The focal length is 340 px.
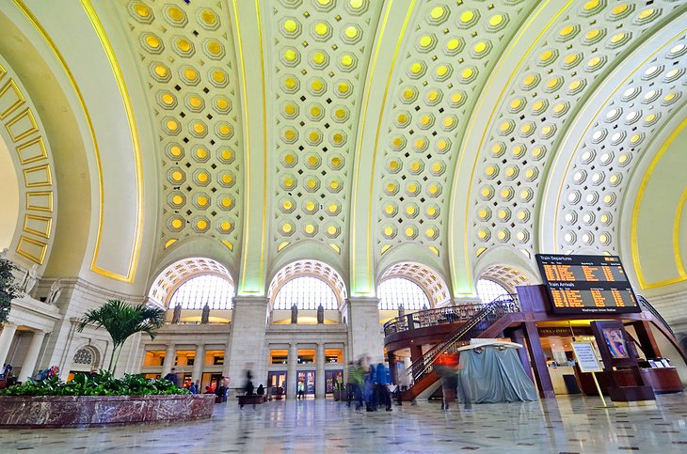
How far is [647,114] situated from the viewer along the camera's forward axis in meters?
20.8

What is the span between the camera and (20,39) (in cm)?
1177

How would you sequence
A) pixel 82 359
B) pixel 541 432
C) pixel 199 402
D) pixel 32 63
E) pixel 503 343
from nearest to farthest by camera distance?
pixel 541 432
pixel 199 402
pixel 503 343
pixel 32 63
pixel 82 359

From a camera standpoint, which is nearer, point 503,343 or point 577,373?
point 503,343

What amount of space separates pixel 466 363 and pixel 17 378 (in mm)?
16122

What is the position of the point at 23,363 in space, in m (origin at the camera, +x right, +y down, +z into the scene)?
(-12.76, 5.43, 13.45)

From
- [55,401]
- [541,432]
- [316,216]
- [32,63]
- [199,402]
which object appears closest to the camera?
[541,432]

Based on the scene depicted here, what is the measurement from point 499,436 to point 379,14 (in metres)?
16.8

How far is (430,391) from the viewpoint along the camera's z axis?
478 inches

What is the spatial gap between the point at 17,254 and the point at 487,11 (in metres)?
23.0

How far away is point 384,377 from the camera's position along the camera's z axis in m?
9.73

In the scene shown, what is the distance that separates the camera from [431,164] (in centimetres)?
2117

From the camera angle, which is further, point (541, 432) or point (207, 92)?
point (207, 92)

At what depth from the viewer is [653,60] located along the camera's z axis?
1830 cm

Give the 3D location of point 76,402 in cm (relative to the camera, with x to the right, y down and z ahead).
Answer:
(-486, 321, 615)

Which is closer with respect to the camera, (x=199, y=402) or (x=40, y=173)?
(x=199, y=402)

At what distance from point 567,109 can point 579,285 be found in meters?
12.2

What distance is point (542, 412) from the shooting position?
631 centimetres

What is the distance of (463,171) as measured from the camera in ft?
68.2

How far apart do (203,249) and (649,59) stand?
27.0 m

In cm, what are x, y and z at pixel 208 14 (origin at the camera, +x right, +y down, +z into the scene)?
(-605, -953, 1512)

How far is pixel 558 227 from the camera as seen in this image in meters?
22.5

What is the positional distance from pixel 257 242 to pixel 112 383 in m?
13.0
